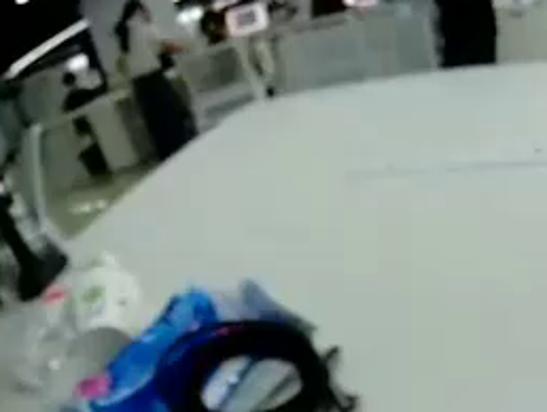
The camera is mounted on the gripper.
Need depth of the packet at <145, 385> from the camera. Reply in plain English. The packet at <145, 385> appears at a camera distance of 27.5 centimetres.
Looking at this photo, is the spot at pixel <408, 52> or the spot at pixel <49, 366> farther from where the picture was taken? Reply in plain English. Looking at the spot at pixel <408, 52> and the spot at pixel <49, 366>, the one further back is the spot at pixel <408, 52>.
How far from the camera would you say the spot at pixel <524, 41> is? Reply in plain English. The spot at pixel <524, 41> is at a depth of 271.1 centimetres.
Tell me which of the spot at pixel <210, 173> and the spot at pixel <92, 323> sits nearer to the lens. Reply in plain English. Of the spot at pixel <92, 323> and the spot at pixel <210, 173>, the one nearer the lens is the spot at pixel <92, 323>.
